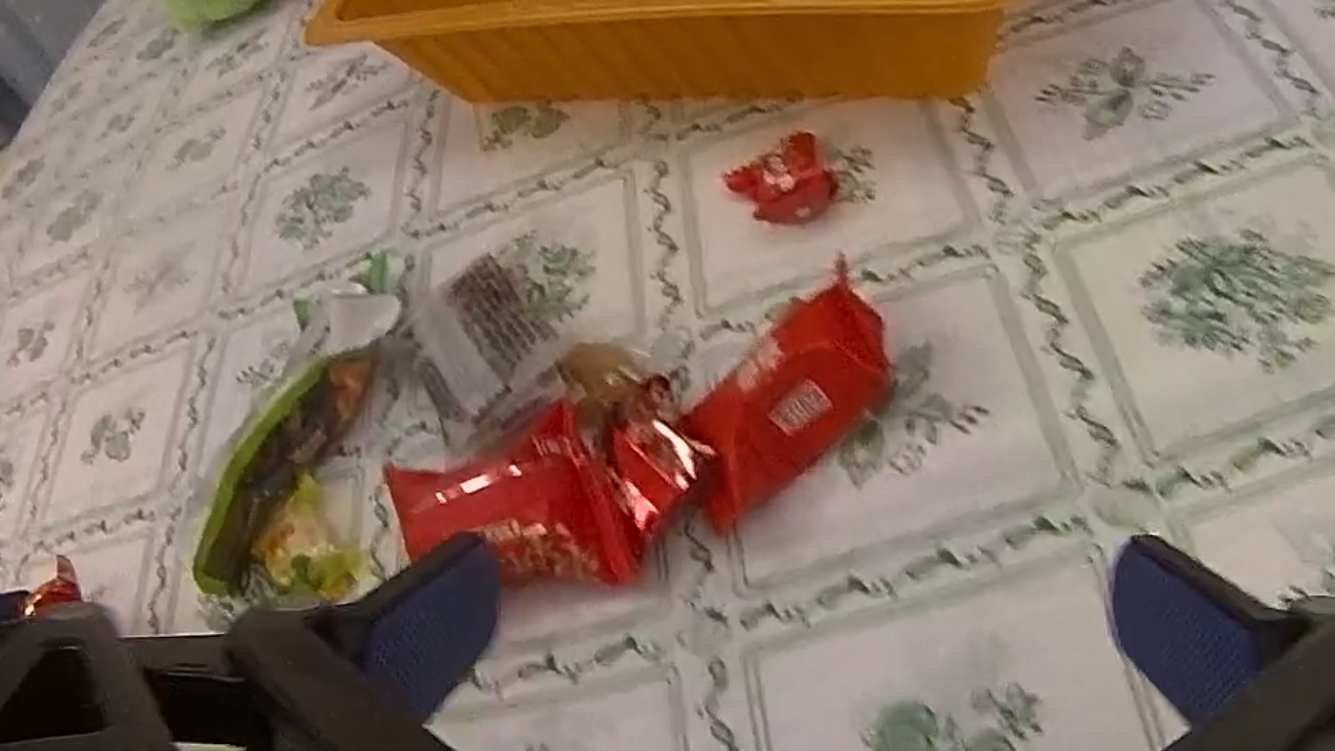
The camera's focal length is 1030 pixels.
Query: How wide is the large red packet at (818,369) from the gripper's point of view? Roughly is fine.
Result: 0.03 meters.
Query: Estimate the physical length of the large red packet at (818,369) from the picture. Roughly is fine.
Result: 0.05 meters.
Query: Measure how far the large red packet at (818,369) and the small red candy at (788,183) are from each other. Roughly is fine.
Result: 0.07 meters.
